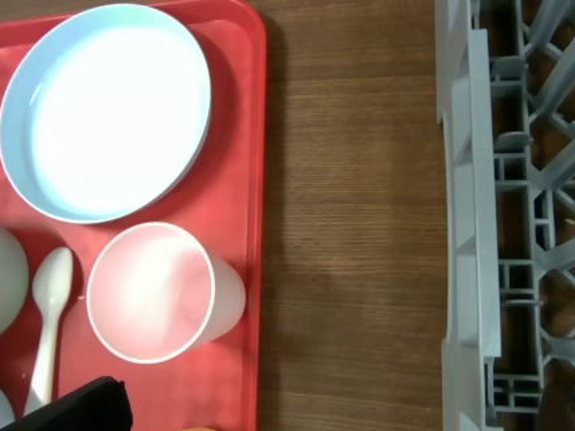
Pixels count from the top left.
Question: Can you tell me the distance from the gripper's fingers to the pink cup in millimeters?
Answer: 238

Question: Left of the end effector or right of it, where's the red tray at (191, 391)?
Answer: left

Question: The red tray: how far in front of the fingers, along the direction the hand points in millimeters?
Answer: 164

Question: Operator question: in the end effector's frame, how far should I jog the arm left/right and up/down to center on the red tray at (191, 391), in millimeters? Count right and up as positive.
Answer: (-99, -154)

